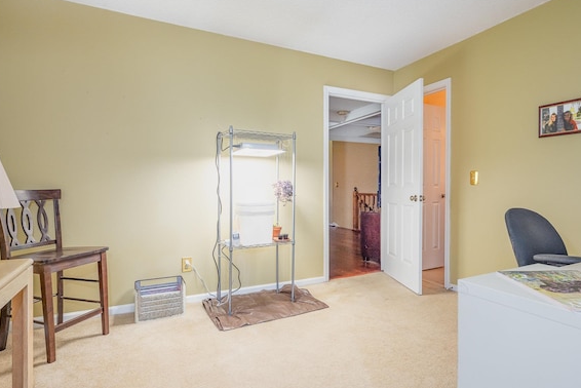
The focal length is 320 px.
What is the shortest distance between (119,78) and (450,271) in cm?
347

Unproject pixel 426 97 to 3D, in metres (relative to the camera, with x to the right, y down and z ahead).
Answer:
(1.80, -1.28, 4.15)

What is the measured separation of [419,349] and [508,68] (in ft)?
7.76

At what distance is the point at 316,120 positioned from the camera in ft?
10.9

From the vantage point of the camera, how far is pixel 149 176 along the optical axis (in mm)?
2676

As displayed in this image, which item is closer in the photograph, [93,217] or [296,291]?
[93,217]

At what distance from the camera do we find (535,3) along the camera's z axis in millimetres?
2366

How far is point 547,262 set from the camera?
5.15 ft

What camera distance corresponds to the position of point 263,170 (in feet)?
10.2

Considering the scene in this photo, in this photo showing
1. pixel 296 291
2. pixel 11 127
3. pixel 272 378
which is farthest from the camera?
pixel 296 291

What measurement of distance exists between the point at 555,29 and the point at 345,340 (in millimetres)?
2714

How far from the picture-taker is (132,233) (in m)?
2.63

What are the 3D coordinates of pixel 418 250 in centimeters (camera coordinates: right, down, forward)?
(121, 54, 295)

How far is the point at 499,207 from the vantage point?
270 centimetres

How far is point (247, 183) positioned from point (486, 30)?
2.55m

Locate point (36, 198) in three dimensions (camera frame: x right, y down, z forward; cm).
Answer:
(-173, 3, 221)

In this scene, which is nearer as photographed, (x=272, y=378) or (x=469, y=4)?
(x=272, y=378)

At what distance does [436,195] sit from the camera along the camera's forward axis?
3.88 meters

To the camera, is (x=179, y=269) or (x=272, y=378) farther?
(x=179, y=269)

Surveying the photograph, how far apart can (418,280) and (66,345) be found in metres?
2.78

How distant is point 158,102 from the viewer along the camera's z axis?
2699 millimetres

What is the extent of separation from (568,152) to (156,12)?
3287 millimetres

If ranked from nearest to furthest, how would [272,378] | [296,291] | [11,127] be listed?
1. [272,378]
2. [11,127]
3. [296,291]
